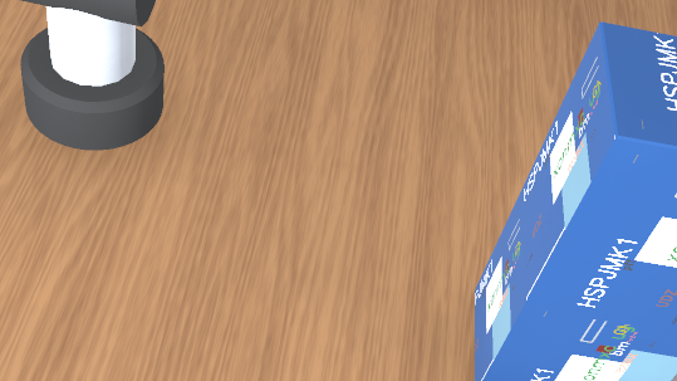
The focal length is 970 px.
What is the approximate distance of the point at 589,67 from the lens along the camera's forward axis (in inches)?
14.16

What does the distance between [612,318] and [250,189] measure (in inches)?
7.93

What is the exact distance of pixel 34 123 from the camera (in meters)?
0.51

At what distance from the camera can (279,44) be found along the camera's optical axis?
584mm

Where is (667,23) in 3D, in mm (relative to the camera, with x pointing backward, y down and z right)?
(-662, -113, 224)

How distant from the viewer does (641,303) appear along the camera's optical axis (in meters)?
0.38

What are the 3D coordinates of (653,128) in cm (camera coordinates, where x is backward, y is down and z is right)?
(-32.2, -2.0, 10.5)

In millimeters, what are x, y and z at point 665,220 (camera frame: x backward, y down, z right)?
(-345, 11, 116)

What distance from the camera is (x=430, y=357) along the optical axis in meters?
0.46

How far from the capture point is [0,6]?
1.860 feet

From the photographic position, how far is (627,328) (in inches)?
15.62

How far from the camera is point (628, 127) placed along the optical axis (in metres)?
0.32

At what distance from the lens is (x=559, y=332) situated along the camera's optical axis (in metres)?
0.40
